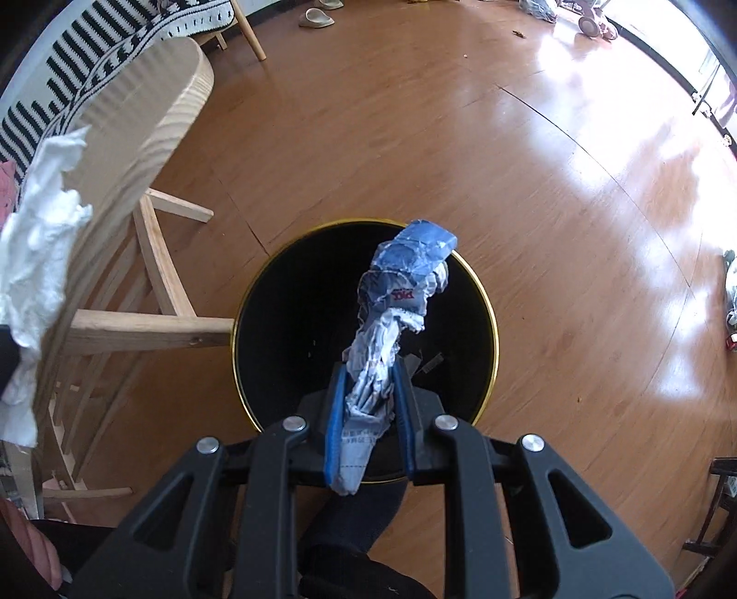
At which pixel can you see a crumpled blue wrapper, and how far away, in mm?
(401, 295), 120 mm

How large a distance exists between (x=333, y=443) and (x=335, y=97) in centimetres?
86.0

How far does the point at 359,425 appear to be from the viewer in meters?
0.096

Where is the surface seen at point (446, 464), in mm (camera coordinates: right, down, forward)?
(20, 42, 63)

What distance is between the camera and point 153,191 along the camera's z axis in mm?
425

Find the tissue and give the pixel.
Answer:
(37, 258)

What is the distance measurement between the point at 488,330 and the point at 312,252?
0.184 metres

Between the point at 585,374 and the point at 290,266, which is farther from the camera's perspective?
the point at 585,374

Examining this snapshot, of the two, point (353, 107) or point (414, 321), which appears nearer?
point (414, 321)

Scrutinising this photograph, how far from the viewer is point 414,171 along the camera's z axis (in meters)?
0.554

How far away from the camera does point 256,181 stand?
616mm

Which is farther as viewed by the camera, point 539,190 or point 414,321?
point 539,190

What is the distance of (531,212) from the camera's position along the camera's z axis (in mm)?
495

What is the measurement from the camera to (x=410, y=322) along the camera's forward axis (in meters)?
0.122

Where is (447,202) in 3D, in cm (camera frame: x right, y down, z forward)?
(15.5, -19.7, 52.5)

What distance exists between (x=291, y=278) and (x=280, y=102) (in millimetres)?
741

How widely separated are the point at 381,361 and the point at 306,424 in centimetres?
4.3

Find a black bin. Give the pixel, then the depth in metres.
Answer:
[295,295], 0.319 metres

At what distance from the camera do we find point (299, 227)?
563 millimetres

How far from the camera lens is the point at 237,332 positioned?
25.2 cm
